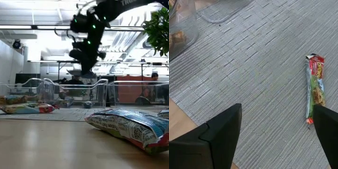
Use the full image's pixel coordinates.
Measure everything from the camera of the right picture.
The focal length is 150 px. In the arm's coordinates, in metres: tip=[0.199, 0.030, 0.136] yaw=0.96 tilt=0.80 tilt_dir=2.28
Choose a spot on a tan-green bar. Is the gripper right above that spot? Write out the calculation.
Tan-green bar: at (315, 89)
Going straight down, the gripper lands at: (249, 135)
Gap right in the image ≈ 0.118 m
Gap up in the image ≈ 0.083 m
Image right, in the arm's axes = (cos(yaw), sin(yaw)) = (cos(0.96), sin(0.96)) = (0.574, 0.819)
Image up, in the arm's axes = (-sin(yaw), cos(yaw)) = (-0.819, 0.574)
Move = gap right * image right + gap up * image up = 0.118 * (0.574, 0.819) + 0.083 * (-0.819, 0.574) = (0.000, 0.144) m
New position = tip + move = (0.199, 0.030) + (0.000, 0.144) = (0.199, 0.174) m
Length of the move = sqrt(0.000^2 + 0.144^2) = 0.144 m
Lined up (within 0.02 m)? 0.144 >= 0.02, so no
